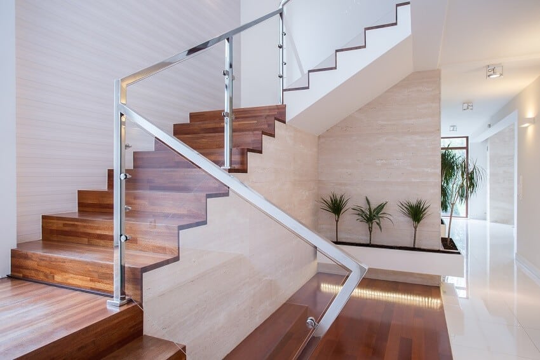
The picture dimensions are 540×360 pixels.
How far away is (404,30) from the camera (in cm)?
357

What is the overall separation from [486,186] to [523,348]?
8753mm

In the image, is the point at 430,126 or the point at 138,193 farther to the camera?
the point at 430,126

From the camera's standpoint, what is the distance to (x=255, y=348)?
1416mm

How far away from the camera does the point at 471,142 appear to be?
11352 millimetres

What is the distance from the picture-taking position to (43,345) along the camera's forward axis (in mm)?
1312

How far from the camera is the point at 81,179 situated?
9.66 feet

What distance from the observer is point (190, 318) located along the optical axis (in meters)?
1.53

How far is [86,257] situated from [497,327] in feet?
11.1

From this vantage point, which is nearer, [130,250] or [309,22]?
[130,250]

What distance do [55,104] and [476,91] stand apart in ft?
19.3

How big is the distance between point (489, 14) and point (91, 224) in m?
3.69

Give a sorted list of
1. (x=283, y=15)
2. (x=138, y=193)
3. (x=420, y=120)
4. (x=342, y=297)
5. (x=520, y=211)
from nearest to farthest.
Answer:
1. (x=342, y=297)
2. (x=138, y=193)
3. (x=283, y=15)
4. (x=420, y=120)
5. (x=520, y=211)

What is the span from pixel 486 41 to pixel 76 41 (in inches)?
156

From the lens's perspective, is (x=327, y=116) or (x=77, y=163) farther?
(x=327, y=116)

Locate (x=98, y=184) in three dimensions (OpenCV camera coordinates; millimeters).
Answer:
(-1509, 36, 3088)

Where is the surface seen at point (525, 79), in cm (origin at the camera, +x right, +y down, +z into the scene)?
(363, -143, 499)

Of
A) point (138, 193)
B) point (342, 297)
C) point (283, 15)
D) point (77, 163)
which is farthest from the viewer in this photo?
point (283, 15)

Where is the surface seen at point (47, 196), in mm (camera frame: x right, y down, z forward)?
(-1680, 122, 2652)

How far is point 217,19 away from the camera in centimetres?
489

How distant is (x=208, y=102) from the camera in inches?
180

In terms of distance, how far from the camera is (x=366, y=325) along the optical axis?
3238 mm

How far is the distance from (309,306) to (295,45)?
3459mm
